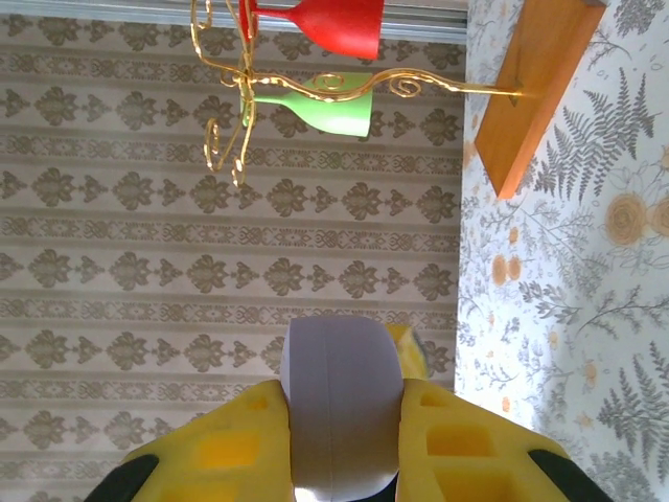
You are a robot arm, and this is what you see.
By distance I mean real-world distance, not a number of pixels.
The estimated distance from the spot at pixel <134, 248> to the spot at pixel <82, 383> is 0.257 m.
Between the spot at pixel <82, 383> and the spot at pixel <503, 224>, the one more in the foreground is the spot at pixel <503, 224>.
The distance from the camera to the spot at pixel <545, 411> is 0.408 m.
The range from the camera to the spot at pixel <424, 269> is 0.747 m.
